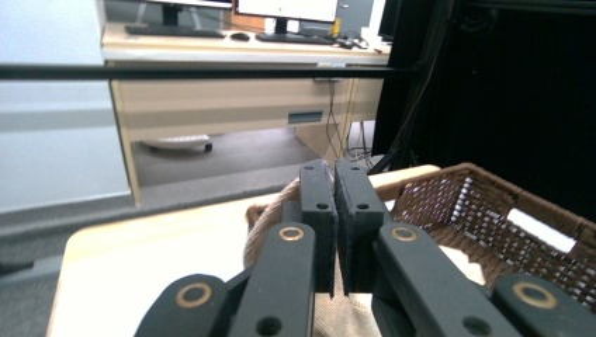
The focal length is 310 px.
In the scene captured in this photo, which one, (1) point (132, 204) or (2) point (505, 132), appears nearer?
(2) point (505, 132)

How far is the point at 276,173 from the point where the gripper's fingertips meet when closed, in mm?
1788

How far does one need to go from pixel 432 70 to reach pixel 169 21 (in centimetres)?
140.3

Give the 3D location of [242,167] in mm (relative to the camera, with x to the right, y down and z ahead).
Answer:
(-350, -6, 1914)

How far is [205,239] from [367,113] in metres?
1.629

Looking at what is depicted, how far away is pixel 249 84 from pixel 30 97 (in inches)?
33.59

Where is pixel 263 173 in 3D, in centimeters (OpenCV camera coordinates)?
(-21.4, 2.9, 188.1)

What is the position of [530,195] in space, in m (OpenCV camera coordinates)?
(0.321, 0.038, 0.418)

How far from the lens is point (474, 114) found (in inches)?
55.11

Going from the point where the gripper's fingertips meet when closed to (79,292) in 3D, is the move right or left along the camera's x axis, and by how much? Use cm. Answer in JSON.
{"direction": "left", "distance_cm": 26.8}

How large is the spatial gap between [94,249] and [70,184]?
114.8cm

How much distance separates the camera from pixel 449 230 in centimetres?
51.3

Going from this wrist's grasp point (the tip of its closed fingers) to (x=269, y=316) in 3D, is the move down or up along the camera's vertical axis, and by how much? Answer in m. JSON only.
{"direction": "down", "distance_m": 0.016}

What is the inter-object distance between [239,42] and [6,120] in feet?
3.218

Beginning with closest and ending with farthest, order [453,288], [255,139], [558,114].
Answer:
[453,288] < [558,114] < [255,139]

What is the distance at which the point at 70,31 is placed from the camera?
3.556 ft

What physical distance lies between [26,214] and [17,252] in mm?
194

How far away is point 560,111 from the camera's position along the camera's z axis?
1.100 metres

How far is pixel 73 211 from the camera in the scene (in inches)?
53.87

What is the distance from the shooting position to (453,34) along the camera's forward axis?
140.4 centimetres

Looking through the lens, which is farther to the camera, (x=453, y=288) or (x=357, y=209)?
(x=357, y=209)

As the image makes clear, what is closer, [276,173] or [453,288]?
[453,288]

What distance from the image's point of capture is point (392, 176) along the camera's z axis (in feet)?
2.283

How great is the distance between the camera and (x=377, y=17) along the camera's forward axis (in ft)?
7.533

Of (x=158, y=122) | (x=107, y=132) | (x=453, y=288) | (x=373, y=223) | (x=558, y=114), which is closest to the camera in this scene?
(x=453, y=288)

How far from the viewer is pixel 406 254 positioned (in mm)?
64

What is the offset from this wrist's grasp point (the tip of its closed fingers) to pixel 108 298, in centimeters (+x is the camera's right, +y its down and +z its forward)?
(-23.2, 14.5, 24.1)
